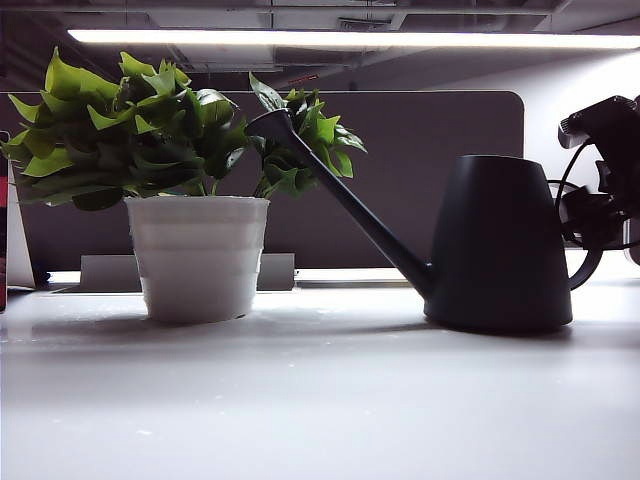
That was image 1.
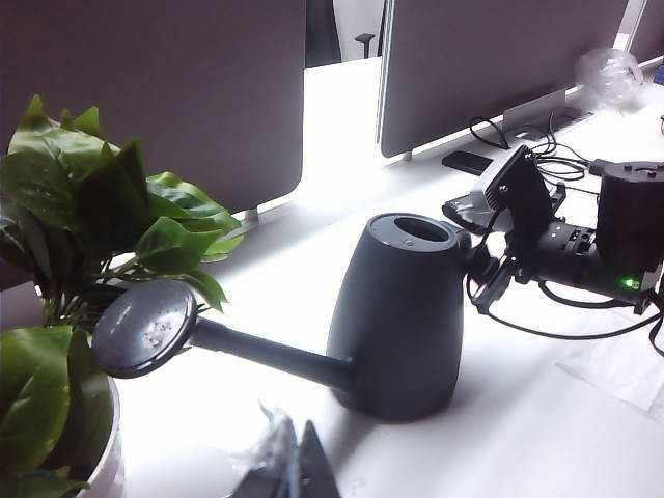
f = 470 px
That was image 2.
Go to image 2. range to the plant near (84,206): 27.6 centimetres
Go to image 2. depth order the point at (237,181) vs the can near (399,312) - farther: the point at (237,181)
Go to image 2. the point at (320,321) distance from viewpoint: 55.7 centimetres
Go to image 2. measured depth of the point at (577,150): 109.5 centimetres
